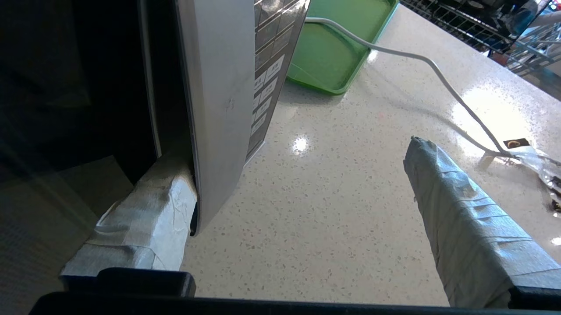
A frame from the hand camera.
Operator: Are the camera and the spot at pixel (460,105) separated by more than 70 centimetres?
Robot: no
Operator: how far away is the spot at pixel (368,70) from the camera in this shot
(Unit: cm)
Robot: approx. 41.9 centimetres
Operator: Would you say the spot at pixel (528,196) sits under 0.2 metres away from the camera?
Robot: no
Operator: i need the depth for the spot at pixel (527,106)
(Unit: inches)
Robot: approx. 19.9 inches
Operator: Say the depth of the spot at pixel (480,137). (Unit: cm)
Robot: approx. 42.8 centimetres
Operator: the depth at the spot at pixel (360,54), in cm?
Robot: approx. 42.2 centimetres
